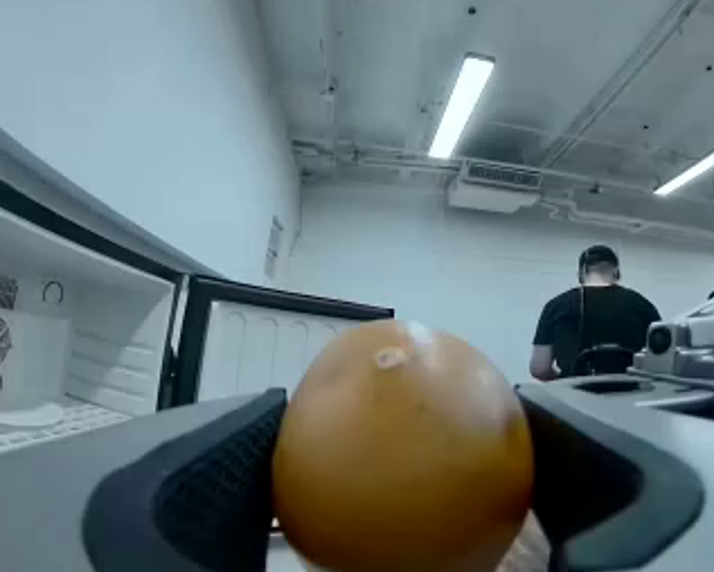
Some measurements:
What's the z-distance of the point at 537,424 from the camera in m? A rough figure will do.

0.1 m.

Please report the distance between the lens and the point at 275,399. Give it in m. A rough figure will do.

0.1 m.

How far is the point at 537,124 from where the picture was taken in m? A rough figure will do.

2.8 m.

